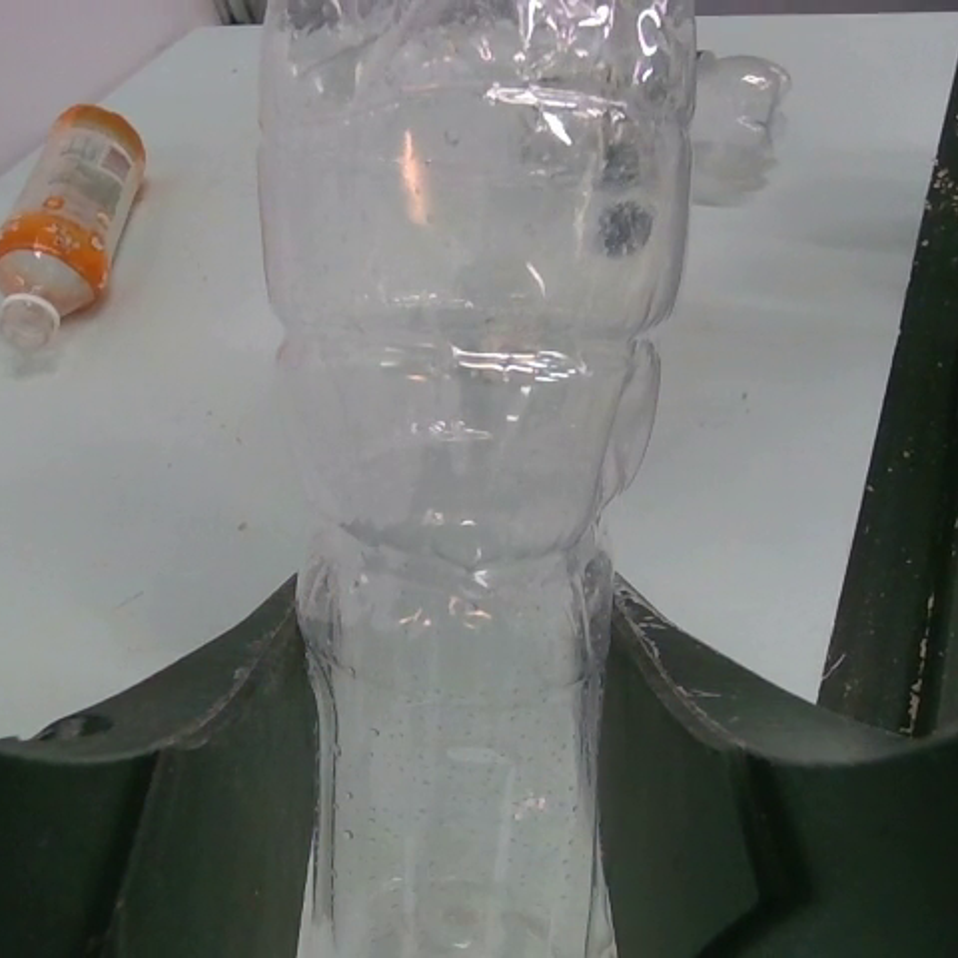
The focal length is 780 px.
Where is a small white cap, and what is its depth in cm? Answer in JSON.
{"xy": [30, 320], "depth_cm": 45.0}
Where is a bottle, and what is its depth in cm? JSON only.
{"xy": [60, 230], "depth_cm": 46.5}
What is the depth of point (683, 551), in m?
0.31
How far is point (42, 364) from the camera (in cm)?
47.2
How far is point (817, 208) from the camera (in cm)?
41.9
